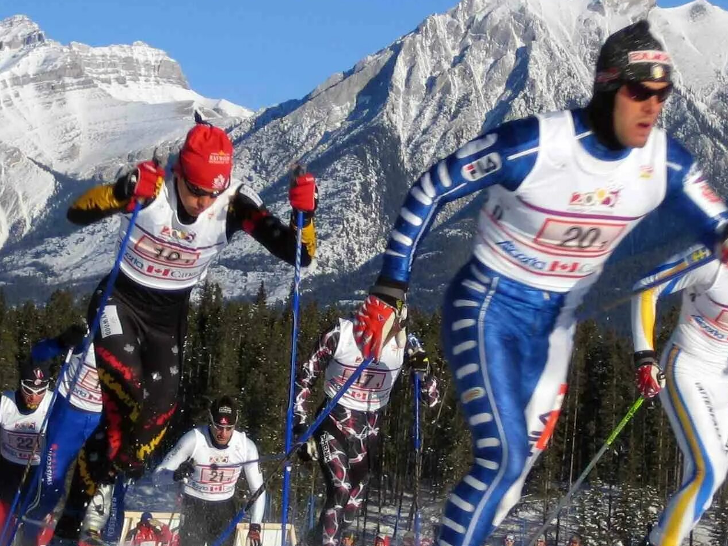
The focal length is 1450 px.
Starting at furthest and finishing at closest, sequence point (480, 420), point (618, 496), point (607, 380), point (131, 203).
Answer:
point (607, 380), point (618, 496), point (131, 203), point (480, 420)

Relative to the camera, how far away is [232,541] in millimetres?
14776

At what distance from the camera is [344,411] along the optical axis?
1538 centimetres

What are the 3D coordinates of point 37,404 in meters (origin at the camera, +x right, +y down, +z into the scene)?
(-3.61, 1.45, 16.12)

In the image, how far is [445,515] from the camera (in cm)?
620

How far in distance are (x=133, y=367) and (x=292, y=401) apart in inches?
262

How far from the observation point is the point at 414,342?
15.6 metres

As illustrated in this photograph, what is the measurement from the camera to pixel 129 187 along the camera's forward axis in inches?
322

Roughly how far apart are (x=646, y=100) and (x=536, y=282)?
0.91 metres

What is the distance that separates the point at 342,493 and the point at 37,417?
11.3ft

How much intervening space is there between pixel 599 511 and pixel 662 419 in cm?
1063

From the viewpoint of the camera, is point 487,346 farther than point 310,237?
No

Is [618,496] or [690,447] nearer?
[690,447]

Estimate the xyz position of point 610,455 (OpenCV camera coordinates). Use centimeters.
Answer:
(1278, 950, 7490)

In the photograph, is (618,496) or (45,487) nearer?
(45,487)

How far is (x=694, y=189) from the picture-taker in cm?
654

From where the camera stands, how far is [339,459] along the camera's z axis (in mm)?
15429

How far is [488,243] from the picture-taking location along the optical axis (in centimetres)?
633

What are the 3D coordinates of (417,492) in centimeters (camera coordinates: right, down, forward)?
(74, 302, 1988)

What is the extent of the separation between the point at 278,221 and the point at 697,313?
3.14m

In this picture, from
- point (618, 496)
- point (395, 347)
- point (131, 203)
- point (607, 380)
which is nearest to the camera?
point (131, 203)

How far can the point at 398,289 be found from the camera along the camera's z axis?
18.9 ft

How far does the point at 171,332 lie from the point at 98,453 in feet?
2.81
